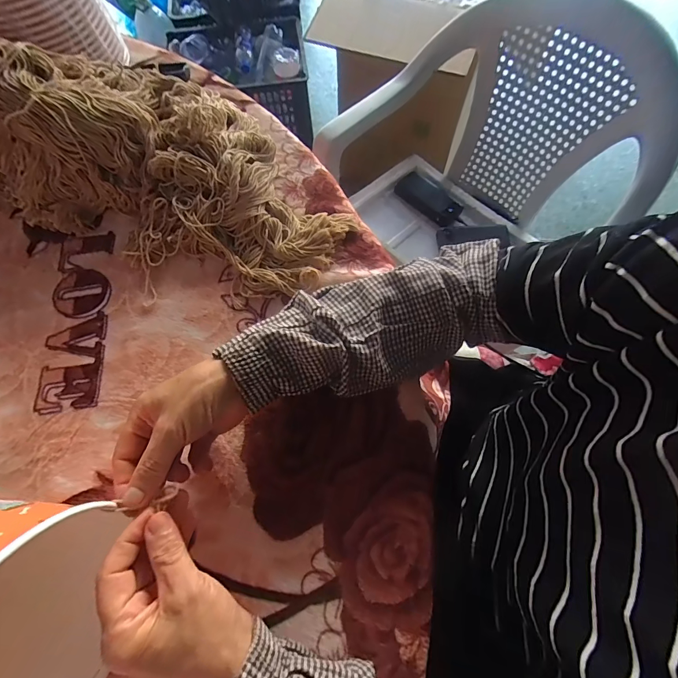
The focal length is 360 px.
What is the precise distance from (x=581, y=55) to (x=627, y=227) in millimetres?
580

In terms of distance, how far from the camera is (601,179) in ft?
4.474

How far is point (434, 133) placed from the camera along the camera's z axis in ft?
3.327

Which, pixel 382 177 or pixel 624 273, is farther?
pixel 382 177

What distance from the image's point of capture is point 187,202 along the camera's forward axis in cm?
39.5

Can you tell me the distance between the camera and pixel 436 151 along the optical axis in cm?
111.8

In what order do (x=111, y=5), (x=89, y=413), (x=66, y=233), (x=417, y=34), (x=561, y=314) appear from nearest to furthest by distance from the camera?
1. (x=561, y=314)
2. (x=89, y=413)
3. (x=66, y=233)
4. (x=417, y=34)
5. (x=111, y=5)

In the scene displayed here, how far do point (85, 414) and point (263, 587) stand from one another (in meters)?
0.230

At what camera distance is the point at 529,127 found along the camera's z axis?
706 millimetres

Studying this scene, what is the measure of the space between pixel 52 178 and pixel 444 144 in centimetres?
102.5

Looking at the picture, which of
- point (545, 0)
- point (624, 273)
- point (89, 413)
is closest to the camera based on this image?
point (624, 273)

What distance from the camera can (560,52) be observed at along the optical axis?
61.2 cm

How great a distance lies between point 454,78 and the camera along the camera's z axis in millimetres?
737

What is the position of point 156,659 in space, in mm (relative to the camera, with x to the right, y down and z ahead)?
(-106, 185, 211)

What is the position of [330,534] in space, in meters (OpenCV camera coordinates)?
(-0.007, 0.168, 0.308)

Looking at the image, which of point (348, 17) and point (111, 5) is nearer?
point (348, 17)

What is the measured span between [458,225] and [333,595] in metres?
0.749

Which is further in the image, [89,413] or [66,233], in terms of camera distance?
[66,233]

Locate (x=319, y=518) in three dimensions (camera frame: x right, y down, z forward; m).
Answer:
(-0.017, 0.156, 0.314)

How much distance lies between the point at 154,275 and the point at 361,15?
2.993 ft

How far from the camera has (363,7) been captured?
2.747 feet

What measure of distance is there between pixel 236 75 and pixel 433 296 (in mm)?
1399

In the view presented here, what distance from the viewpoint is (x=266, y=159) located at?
408 mm
